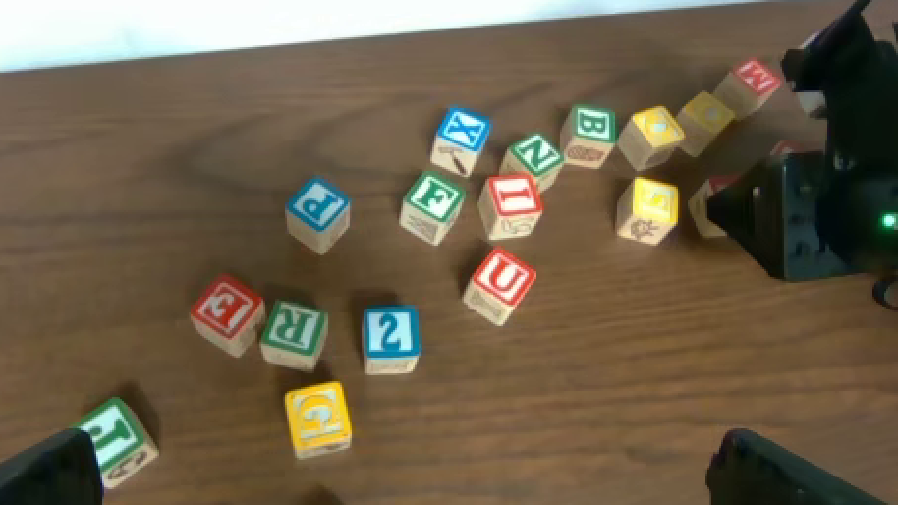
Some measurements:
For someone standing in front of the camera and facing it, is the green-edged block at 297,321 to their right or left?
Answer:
right
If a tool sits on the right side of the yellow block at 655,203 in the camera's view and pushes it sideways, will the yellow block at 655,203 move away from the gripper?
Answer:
no
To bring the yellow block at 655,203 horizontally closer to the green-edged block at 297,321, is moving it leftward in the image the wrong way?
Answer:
no
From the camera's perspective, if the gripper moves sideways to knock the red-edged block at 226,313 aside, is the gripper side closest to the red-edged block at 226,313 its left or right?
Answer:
left
